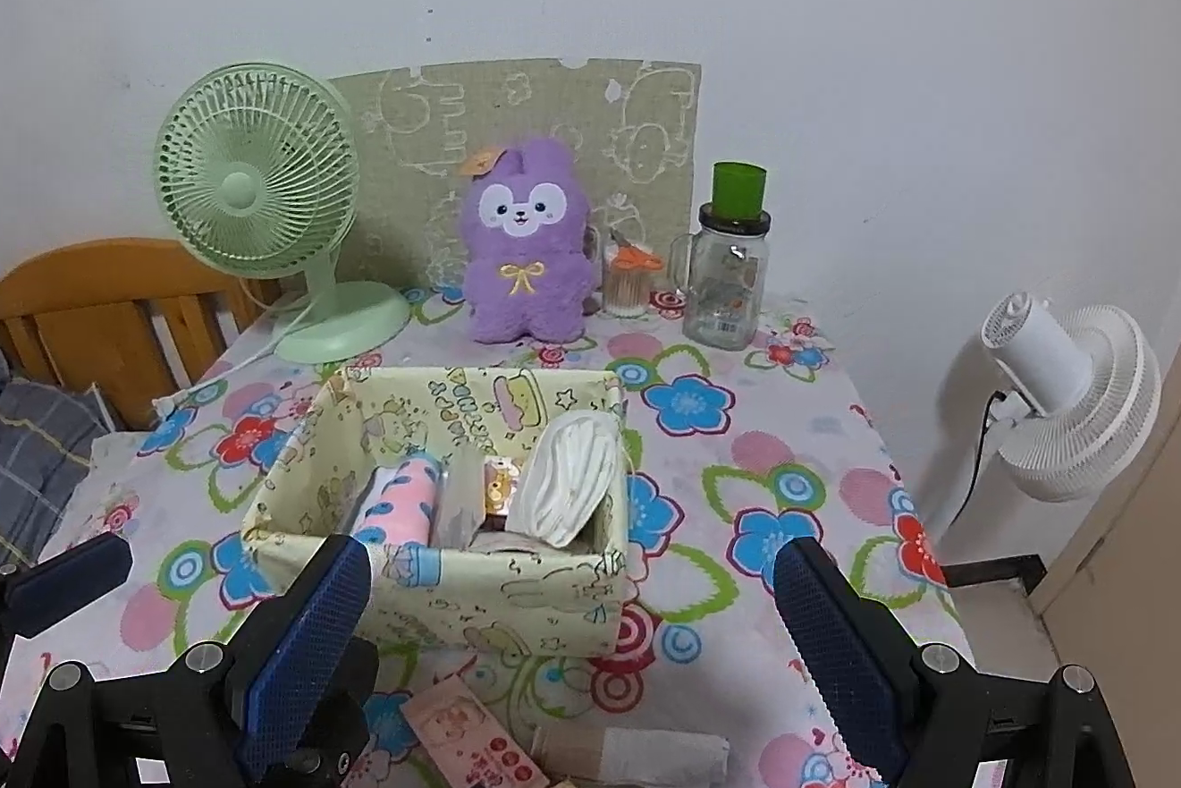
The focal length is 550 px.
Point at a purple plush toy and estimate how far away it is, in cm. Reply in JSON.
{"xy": [522, 216], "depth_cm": 54.1}
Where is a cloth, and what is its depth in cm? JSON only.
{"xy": [755, 447], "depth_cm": 43.7}
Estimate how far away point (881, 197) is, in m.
0.579
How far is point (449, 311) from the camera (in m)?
0.640
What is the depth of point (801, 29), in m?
0.476
